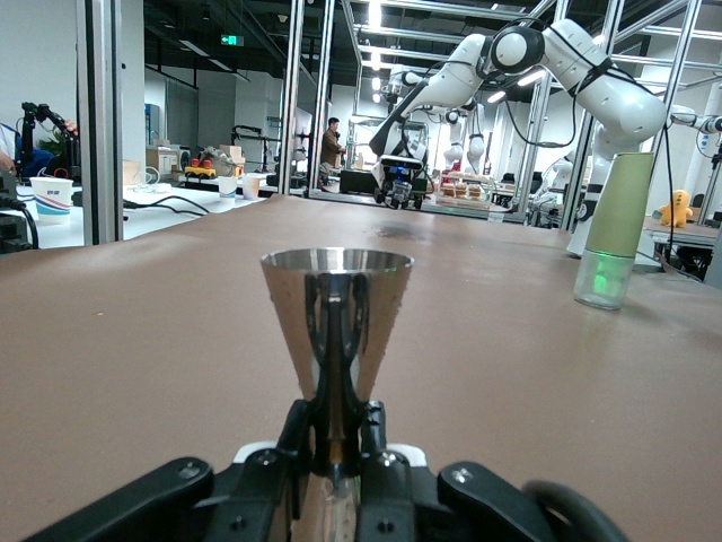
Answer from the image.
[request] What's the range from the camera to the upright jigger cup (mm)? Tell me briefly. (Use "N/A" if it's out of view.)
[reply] About 118 millimeters from the camera.
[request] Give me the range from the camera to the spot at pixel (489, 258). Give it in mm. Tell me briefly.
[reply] Close to 980 millimeters.
